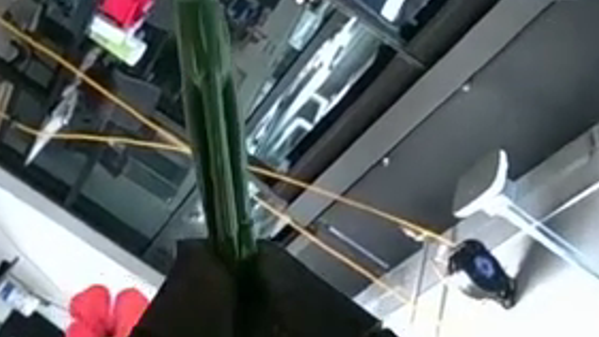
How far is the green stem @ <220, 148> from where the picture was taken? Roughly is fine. About 9cm from the camera.
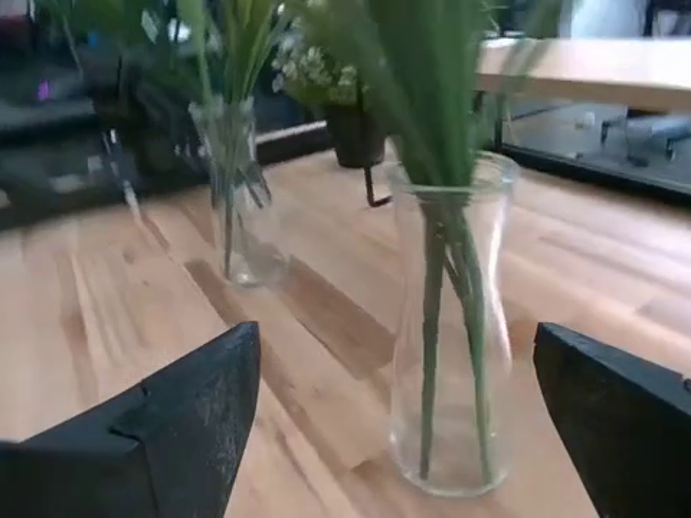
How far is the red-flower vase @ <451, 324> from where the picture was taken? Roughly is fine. About 18cm from the camera.
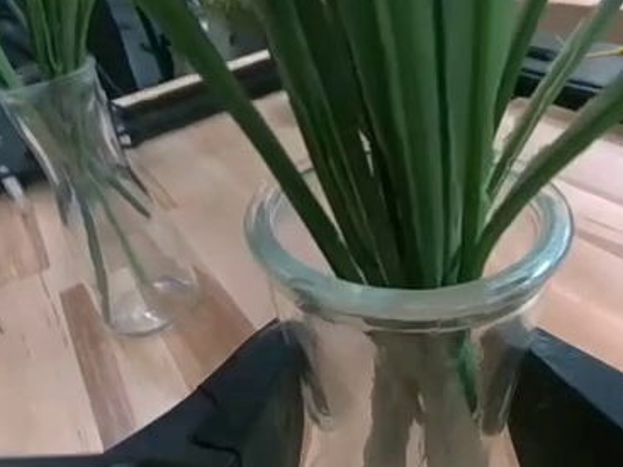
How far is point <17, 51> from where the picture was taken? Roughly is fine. About 25cm from the camera.
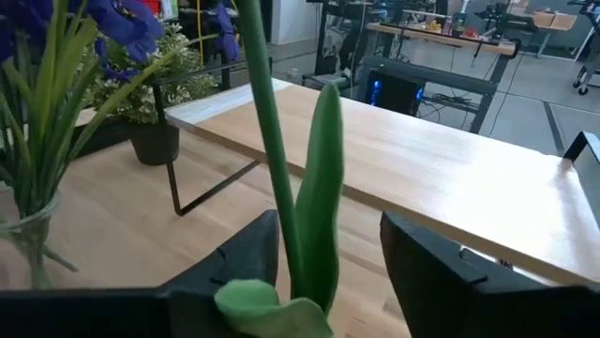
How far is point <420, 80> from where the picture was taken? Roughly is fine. About 262cm from the camera.
